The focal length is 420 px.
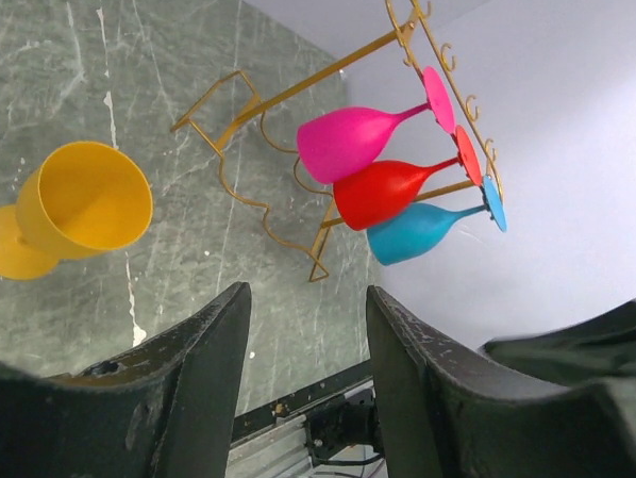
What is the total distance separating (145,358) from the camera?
0.08 meters

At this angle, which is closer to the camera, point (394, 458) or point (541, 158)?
point (394, 458)

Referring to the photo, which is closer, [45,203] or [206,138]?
[45,203]

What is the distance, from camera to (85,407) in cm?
4.6

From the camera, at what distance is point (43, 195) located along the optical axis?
0.34 metres

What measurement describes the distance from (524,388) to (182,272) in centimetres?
51.4

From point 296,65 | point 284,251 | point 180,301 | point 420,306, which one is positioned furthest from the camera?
point 420,306

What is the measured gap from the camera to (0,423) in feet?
0.12

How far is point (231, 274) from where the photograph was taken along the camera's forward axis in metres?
0.60

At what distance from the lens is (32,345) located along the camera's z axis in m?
0.39

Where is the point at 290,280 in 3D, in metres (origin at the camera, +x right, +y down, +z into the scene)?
(-0.046, 0.070, 0.701)

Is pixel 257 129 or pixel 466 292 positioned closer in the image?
pixel 257 129

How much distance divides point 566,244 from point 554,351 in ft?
1.95

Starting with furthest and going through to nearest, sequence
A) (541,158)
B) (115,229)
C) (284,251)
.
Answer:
1. (541,158)
2. (284,251)
3. (115,229)

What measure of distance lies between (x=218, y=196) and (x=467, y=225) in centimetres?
53.6

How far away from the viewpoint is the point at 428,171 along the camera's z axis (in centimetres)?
50.6

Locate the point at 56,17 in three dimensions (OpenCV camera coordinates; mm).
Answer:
(-306, -259, 475)

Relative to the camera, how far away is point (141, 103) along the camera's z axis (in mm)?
542

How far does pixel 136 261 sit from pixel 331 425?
414mm

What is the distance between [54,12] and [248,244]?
1.237 feet

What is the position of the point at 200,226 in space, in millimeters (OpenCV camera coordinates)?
(-163, -18, 574)

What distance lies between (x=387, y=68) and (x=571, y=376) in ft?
2.88

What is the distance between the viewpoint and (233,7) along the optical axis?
0.74 m
